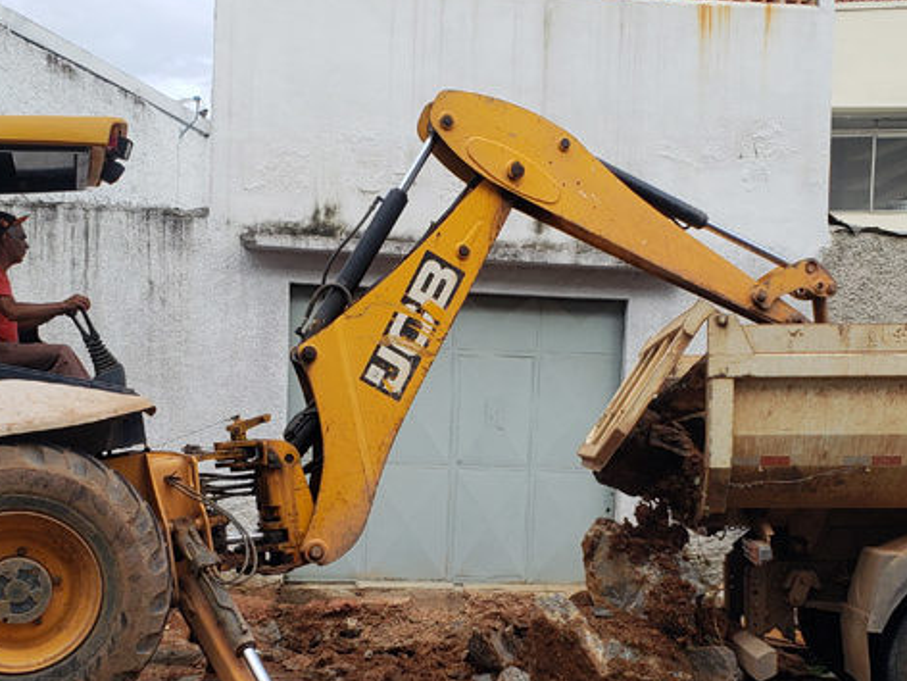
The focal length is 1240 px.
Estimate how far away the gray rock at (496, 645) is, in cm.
675.4
